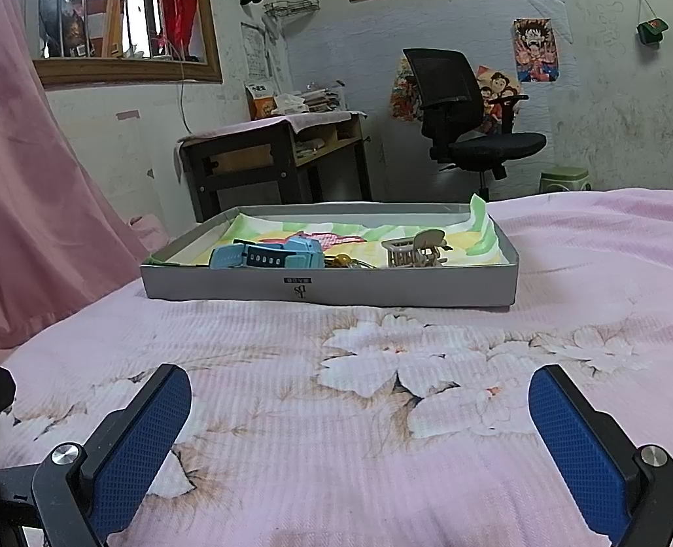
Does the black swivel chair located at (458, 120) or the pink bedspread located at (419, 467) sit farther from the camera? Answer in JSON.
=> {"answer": "black swivel chair"}
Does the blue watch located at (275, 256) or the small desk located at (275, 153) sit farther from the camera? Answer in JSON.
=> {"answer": "small desk"}
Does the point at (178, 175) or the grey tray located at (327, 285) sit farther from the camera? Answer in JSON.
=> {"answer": "point at (178, 175)"}
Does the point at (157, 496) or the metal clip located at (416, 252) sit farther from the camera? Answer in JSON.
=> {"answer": "metal clip located at (416, 252)"}
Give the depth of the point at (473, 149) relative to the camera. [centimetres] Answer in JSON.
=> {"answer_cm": 160.7}
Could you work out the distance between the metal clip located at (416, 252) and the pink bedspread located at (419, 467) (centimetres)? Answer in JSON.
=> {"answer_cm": 22.1}
